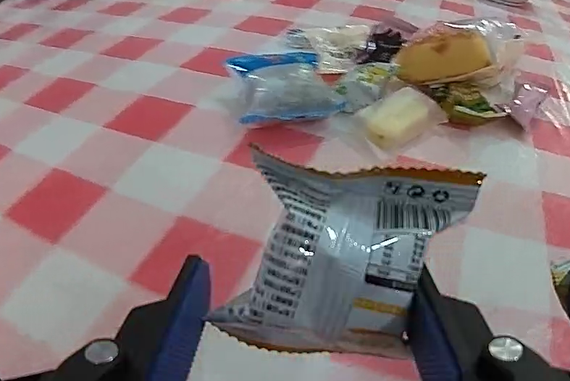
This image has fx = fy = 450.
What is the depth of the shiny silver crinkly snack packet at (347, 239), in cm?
11.0
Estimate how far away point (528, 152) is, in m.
0.335
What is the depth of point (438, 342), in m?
0.083
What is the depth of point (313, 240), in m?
0.101
